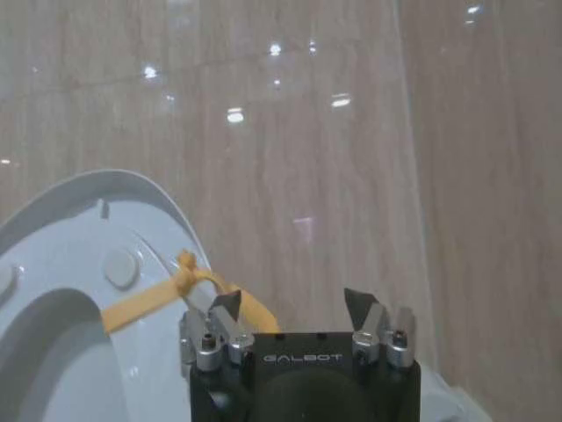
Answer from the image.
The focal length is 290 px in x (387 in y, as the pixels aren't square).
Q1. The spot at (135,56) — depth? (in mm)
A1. 609

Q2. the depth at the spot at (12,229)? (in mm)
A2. 332

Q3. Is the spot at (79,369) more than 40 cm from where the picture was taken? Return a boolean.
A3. false

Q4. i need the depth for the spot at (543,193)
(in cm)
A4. 32.2

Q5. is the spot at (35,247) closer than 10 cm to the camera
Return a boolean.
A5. false

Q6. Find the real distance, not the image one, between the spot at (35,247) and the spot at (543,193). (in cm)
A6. 56.8

